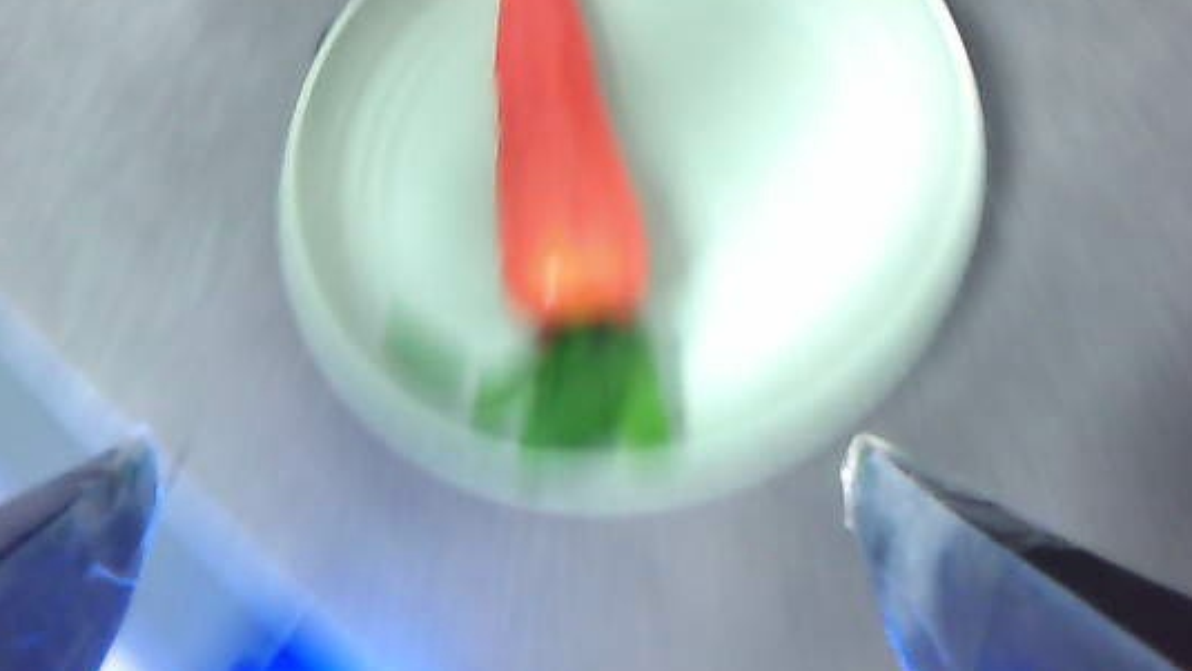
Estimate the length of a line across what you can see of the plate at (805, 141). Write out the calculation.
Physical span ≈ 21.1 cm
Edge pixels: (306, 340), (950, 18)
Span in the image = √((950 − 306)² + (340 − 18)²) = 720 px
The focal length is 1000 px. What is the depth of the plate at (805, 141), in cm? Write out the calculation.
Distance = focal length × physical span ÷ span in the image = 1000 × 21.1 ÷ 720 = 29.3 cm
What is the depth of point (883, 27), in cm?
28.4
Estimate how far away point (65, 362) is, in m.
0.349
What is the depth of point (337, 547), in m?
0.304
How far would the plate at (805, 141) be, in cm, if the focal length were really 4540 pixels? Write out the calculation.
Distance = focal length × physical span ÷ span in the image = 4540 × 21.1 ÷ 720 = 133.0 cm
